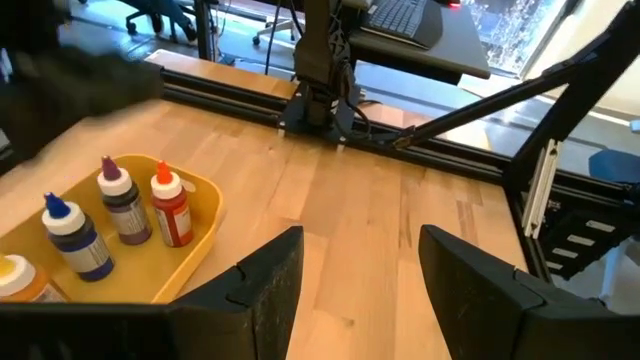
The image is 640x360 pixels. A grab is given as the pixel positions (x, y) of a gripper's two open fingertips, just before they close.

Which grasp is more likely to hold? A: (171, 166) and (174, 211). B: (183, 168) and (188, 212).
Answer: A

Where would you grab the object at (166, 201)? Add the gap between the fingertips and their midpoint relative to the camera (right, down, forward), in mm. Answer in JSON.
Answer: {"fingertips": [[168, 263], [185, 321]], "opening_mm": 68, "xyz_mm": [-148, 108, 325]}

